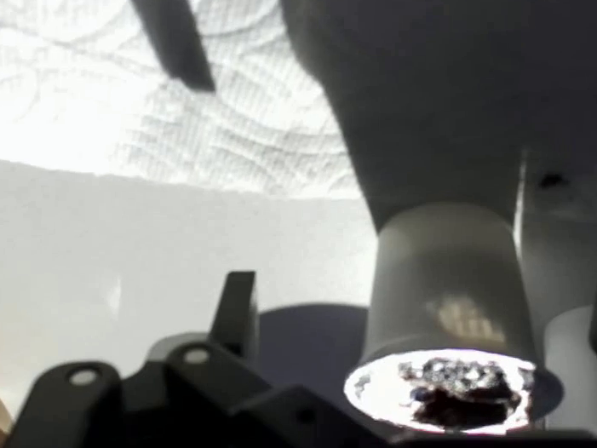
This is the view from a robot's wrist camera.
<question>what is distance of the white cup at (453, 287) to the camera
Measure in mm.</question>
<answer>141 mm</answer>
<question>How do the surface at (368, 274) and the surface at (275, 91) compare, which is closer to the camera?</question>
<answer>The surface at (275, 91)</answer>
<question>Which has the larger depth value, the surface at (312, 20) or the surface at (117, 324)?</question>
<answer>The surface at (117, 324)</answer>
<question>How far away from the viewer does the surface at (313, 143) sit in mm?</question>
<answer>146 mm</answer>
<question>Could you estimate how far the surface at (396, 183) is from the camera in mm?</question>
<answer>154 mm</answer>
